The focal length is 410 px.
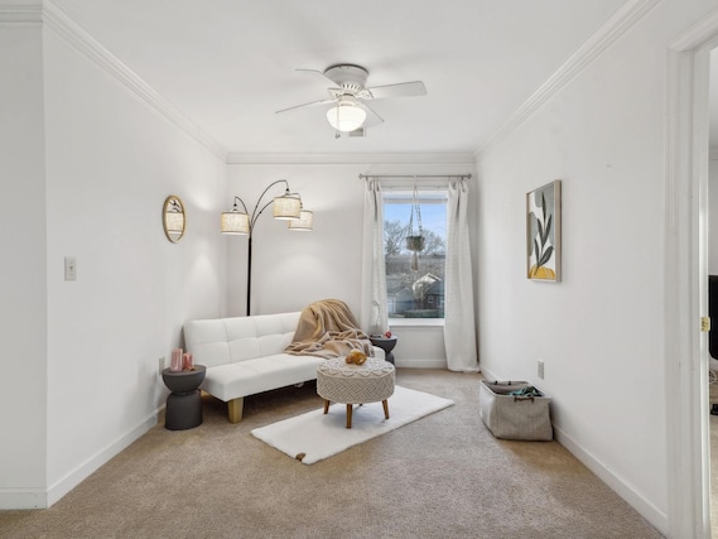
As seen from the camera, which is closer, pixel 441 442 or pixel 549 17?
pixel 549 17

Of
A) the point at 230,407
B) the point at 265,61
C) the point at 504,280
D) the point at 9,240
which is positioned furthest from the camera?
the point at 504,280

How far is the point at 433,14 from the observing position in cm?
214

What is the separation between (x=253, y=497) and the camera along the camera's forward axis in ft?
7.07

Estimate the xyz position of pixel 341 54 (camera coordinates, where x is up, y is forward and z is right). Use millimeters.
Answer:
(1347, 2547, -112)

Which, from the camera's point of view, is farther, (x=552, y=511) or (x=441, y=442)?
(x=441, y=442)

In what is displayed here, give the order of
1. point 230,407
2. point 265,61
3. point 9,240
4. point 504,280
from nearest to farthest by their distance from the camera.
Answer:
point 9,240 < point 265,61 < point 230,407 < point 504,280

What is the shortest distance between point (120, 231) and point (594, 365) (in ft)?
10.2

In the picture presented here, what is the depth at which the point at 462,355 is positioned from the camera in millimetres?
4764

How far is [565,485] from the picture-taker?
230cm

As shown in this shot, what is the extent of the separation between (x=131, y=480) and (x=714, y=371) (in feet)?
18.6

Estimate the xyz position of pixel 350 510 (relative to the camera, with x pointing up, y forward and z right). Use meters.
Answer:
(-1.22, 2.05, -0.05)

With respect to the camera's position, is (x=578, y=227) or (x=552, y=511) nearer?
(x=552, y=511)

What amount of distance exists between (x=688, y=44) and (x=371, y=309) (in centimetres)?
355

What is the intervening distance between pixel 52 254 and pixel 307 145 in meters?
2.92

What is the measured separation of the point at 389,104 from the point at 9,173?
2570 millimetres

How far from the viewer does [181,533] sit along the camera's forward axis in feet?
6.10

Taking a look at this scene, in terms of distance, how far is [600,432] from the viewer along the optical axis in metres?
2.39

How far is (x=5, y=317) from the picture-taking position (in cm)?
203

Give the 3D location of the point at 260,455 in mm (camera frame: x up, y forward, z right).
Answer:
(-1215, 2649, -646)

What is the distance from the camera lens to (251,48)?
8.06ft

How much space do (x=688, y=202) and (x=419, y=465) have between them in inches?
77.9

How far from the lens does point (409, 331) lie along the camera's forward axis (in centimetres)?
493
